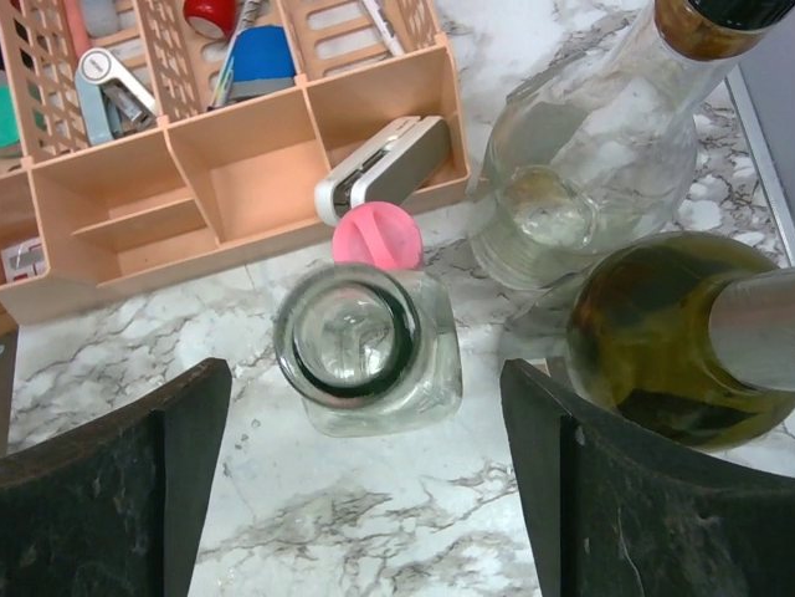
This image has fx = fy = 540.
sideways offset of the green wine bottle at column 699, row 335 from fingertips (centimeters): right 8.7
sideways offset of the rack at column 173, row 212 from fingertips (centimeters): left 12.5
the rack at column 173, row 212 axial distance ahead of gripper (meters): 0.173
